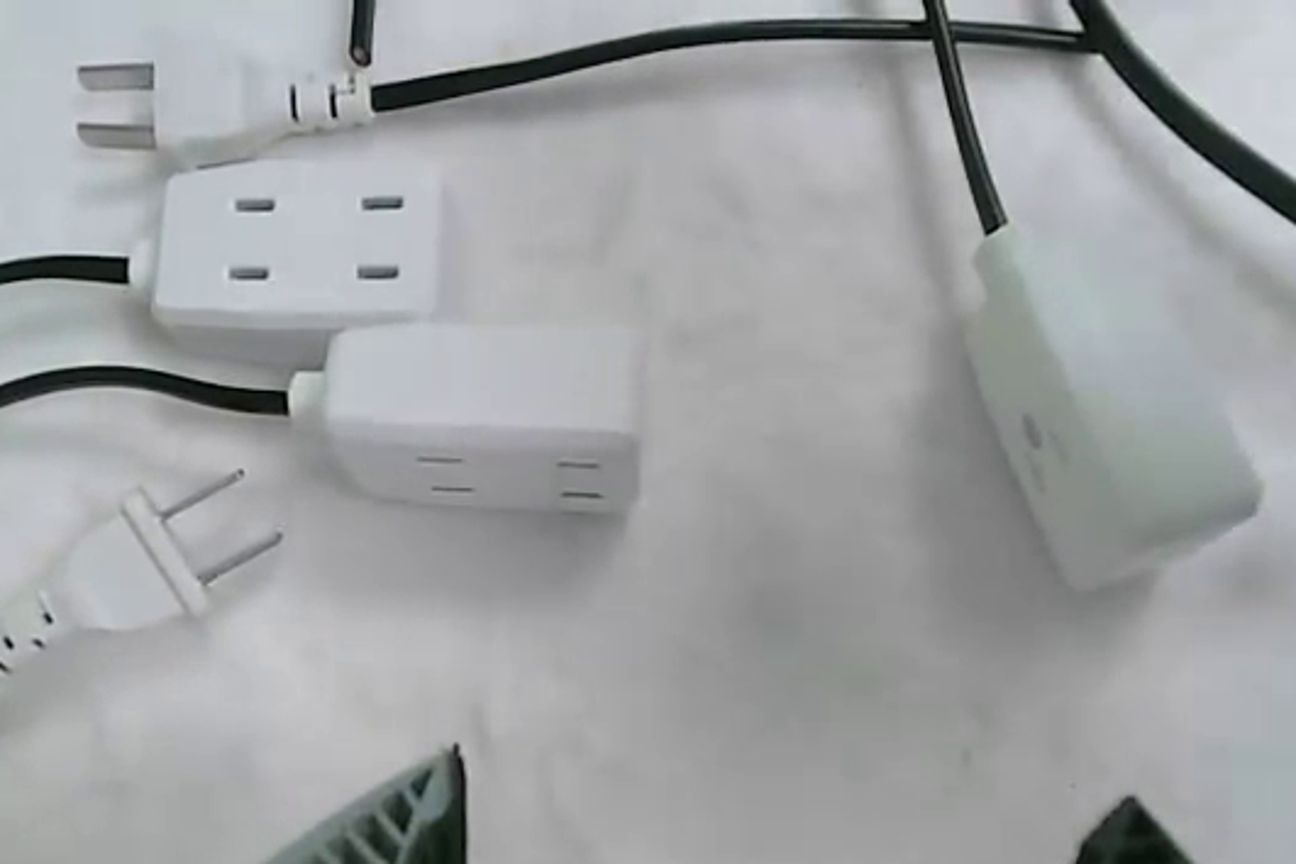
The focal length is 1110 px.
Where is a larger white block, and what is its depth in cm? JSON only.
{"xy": [1104, 403], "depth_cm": 15.0}
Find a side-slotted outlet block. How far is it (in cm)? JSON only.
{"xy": [482, 418], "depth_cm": 15.4}
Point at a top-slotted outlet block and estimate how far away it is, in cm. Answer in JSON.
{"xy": [298, 245], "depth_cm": 17.0}
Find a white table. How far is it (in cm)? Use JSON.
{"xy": [774, 626], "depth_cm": 17.3}
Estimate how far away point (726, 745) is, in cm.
17.2
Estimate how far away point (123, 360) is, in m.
0.188
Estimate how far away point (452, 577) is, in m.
0.178
